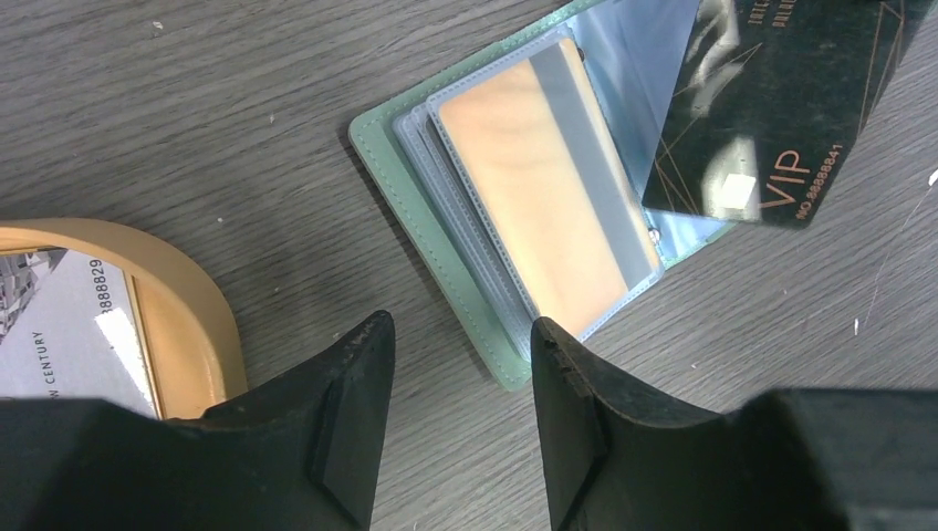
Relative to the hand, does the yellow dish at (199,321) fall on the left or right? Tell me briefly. It's left for the yellow dish at (199,321).
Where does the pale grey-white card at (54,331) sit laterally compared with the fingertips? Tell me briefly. 106 mm to the left.
